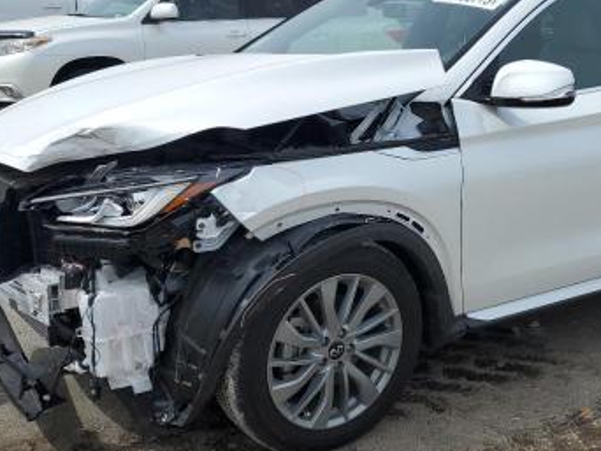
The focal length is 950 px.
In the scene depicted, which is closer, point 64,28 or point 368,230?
point 368,230

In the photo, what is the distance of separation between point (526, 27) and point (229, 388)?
1925 millimetres

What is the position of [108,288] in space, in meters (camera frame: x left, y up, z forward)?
(0.62, -0.21, 3.17)

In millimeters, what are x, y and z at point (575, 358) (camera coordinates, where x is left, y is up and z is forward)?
(-1303, -634, 4416)

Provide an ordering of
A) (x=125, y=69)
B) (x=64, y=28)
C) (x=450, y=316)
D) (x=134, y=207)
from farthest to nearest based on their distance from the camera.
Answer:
(x=64, y=28) → (x=125, y=69) → (x=450, y=316) → (x=134, y=207)

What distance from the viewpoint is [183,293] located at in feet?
10.6

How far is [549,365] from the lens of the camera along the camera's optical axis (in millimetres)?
4332

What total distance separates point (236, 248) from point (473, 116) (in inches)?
44.1

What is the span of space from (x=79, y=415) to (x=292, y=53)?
6.05ft

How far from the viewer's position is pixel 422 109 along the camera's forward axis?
3.64 m

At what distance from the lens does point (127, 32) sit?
1058cm

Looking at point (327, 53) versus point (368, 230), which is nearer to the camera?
point (368, 230)

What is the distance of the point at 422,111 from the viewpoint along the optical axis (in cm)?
363

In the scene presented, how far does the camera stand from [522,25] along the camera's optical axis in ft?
12.7

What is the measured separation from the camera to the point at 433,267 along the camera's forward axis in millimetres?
3570

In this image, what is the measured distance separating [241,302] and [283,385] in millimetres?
394

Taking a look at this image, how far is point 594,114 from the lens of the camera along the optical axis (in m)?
4.01

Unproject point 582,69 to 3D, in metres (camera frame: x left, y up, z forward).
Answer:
(-1.24, 0.69, 4.09)

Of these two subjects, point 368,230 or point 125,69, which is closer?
point 368,230

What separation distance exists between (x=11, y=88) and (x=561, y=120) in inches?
296

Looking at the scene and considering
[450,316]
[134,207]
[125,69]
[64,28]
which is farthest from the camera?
[64,28]

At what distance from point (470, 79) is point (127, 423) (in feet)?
6.31

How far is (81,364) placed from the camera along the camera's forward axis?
3.28 metres
